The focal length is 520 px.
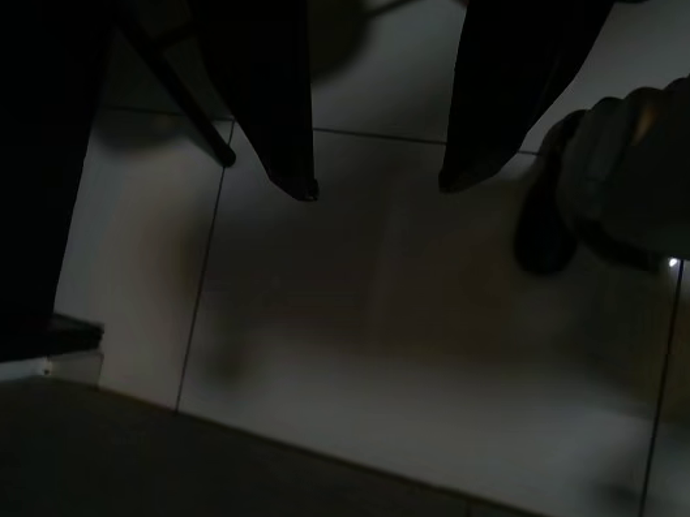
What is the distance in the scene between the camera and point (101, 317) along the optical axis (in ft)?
2.404

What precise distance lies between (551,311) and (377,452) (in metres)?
0.259

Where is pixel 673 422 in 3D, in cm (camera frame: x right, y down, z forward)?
(34.6, 17.3, 54.8)

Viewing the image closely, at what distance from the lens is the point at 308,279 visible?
660 millimetres

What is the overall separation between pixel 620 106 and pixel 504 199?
31.9cm

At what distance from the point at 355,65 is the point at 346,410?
1.423 feet

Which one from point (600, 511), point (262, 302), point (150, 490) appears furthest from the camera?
point (262, 302)

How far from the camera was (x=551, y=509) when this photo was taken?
0.567 m

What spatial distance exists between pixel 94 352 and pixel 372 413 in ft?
1.286

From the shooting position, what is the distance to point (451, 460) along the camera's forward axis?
0.594 metres

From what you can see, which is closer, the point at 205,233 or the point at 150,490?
the point at 150,490

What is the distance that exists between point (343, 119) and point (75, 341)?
45.6 centimetres

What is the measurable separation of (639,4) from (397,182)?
342mm

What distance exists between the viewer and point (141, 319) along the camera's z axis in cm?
71.7

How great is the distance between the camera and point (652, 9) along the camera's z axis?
1.946 feet

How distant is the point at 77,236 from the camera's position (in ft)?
2.472

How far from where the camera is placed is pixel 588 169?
1.011 feet

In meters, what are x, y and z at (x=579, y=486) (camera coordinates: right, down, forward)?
(0.255, 0.248, 0.564)

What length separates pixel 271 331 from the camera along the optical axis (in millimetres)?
666

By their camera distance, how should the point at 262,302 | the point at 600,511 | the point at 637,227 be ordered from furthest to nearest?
1. the point at 262,302
2. the point at 600,511
3. the point at 637,227

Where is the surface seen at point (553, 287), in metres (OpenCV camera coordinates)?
(0.234, 0.032, 0.584)

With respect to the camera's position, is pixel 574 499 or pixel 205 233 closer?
pixel 574 499
